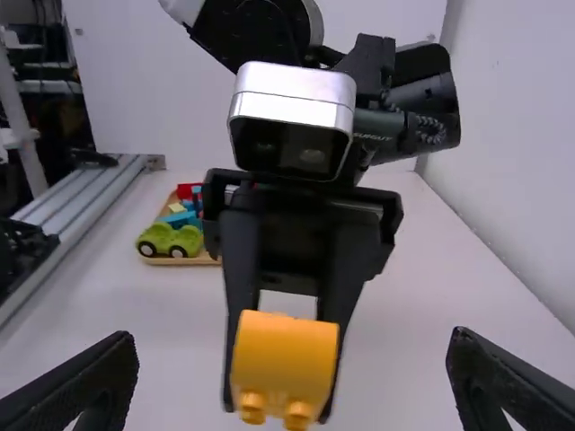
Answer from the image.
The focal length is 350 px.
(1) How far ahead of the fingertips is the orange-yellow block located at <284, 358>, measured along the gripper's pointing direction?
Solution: 10 mm
